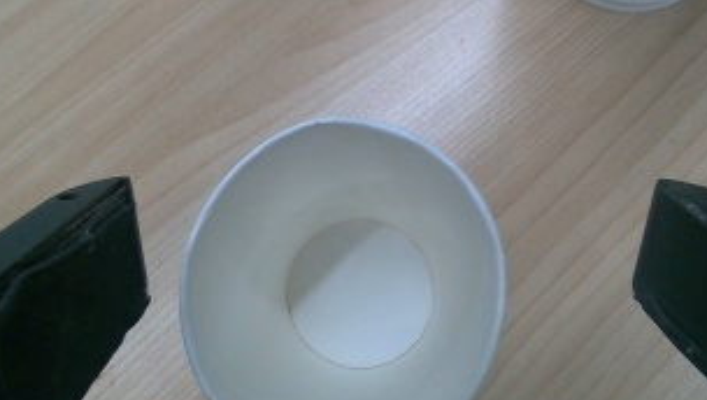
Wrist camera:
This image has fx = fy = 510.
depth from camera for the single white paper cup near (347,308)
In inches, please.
~7.3 inches
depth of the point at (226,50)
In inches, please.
~8.4 inches
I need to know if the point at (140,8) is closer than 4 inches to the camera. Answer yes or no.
No
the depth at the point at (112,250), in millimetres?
~82 millimetres
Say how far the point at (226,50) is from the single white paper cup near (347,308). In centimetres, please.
~11.8 centimetres
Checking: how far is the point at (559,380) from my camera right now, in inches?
~6.9 inches
